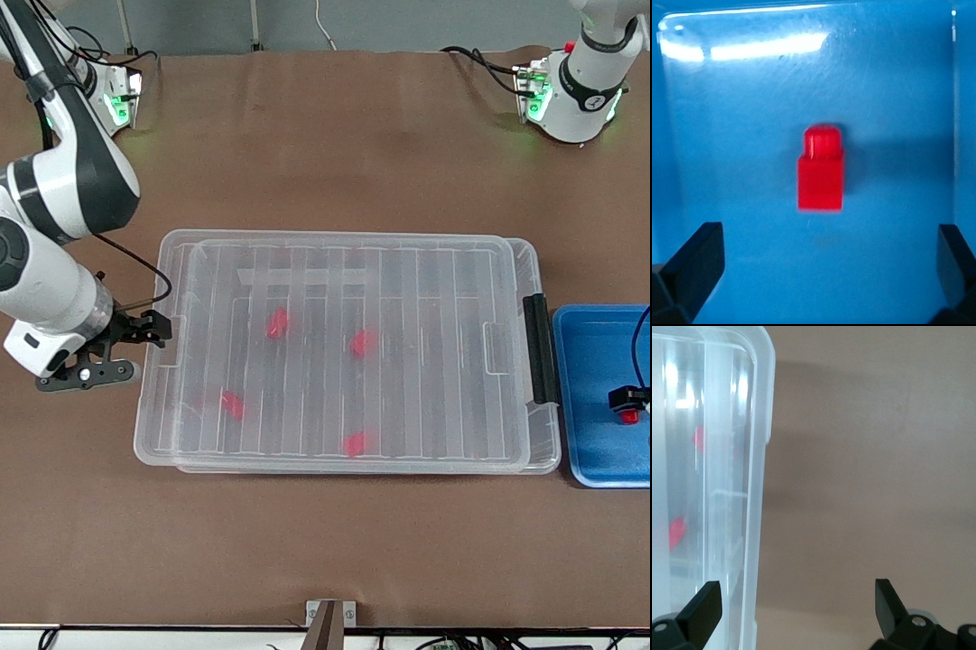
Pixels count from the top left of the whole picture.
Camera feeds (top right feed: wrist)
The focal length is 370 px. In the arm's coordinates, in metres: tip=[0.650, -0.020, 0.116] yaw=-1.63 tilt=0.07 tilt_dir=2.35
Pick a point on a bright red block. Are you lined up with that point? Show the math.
Bright red block: at (821, 170)
Going straight down, the gripper lands at: (843, 182)
Gap right in the picture ≈ -0.015 m
Gap up in the picture ≈ 0.009 m
Picture right, in the arm's axes = (cos(yaw), sin(yaw)) = (cos(-1.63), sin(-1.63)) = (-0.059, -0.998)
Picture up, in the arm's axes = (-sin(yaw), cos(yaw)) = (0.998, -0.059)
Move = gap right * picture right + gap up * picture up = -0.015 * (-0.059, -0.998) + 0.009 * (0.998, -0.059) = (0.010, 0.014) m
Target = tip + move = (0.650, -0.020) + (0.010, 0.014) = (0.660, -0.006) m
Length of the move = sqrt(0.010^2 + 0.014^2) = 0.017 m
Lined up (within 0.02 m)? 0.017 < 0.02, so yes
